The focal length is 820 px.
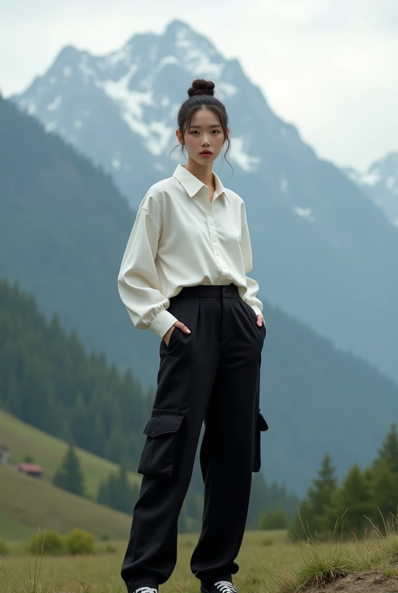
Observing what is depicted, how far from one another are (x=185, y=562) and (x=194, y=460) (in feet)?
33.4

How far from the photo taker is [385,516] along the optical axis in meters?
32.2

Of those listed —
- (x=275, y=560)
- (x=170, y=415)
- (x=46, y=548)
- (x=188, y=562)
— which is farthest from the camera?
(x=46, y=548)

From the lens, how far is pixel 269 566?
846 centimetres

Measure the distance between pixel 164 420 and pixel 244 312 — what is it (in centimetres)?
83

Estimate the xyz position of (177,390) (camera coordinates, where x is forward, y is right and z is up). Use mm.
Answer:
(4680, -124, -536)

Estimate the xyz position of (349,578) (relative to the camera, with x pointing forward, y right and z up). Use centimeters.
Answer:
(470, 86, -161)

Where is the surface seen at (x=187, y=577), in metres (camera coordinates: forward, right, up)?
(7.27, -0.11, -2.48)

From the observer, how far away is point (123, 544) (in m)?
52.7

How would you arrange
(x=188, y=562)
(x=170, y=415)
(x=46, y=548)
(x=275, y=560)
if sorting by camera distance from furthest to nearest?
(x=46, y=548) → (x=188, y=562) → (x=275, y=560) → (x=170, y=415)

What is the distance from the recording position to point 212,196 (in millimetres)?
5176

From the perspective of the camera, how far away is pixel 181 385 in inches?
184

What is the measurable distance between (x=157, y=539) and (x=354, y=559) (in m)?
1.26

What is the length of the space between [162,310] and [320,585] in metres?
1.84

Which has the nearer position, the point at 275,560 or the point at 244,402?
the point at 244,402

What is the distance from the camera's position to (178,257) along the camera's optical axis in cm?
491

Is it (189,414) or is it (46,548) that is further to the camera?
(46,548)

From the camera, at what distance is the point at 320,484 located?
1710 inches

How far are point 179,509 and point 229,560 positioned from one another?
52 centimetres

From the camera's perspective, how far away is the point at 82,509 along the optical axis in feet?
262

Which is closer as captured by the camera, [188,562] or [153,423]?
[153,423]

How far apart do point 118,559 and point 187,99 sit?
17942mm

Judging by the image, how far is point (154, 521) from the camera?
4.62 m
